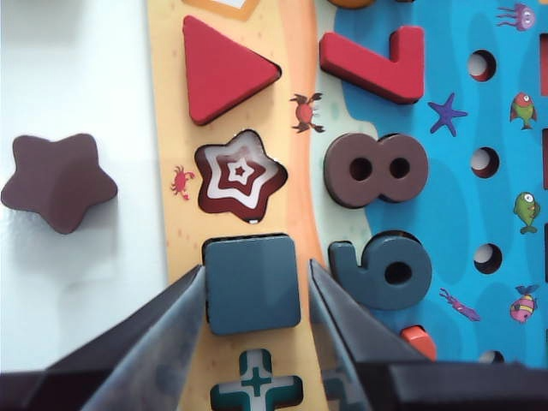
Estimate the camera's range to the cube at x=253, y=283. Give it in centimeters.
14 cm
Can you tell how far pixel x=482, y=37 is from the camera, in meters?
0.15 m
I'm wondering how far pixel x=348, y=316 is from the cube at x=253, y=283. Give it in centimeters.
6 cm
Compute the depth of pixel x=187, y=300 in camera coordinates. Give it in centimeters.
10 cm
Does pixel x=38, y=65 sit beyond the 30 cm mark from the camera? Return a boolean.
false
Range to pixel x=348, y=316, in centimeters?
8 cm
